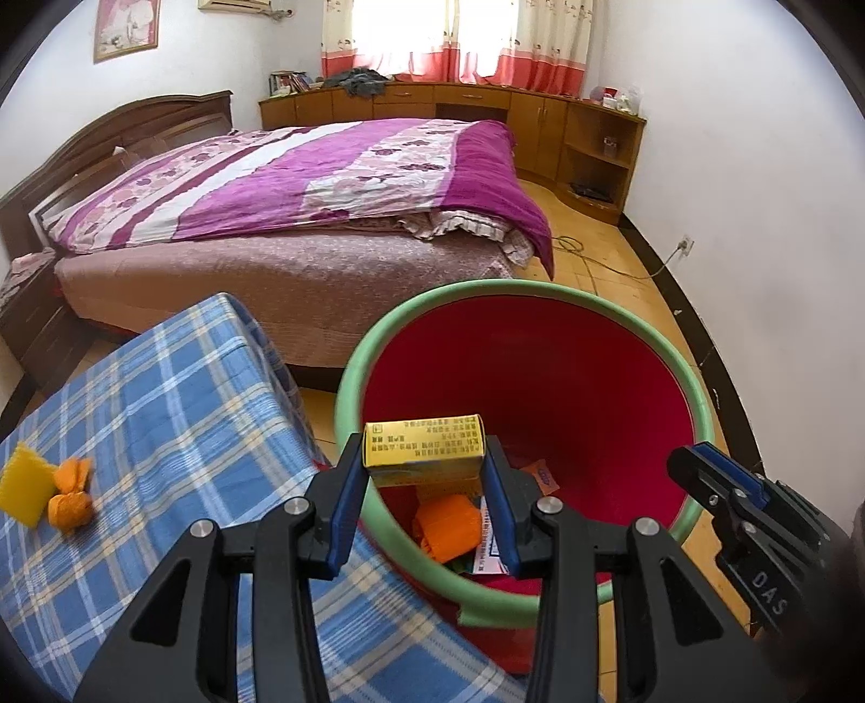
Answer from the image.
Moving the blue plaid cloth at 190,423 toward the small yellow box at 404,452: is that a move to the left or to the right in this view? right
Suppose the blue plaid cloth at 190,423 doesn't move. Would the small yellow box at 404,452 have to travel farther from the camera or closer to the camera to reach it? farther
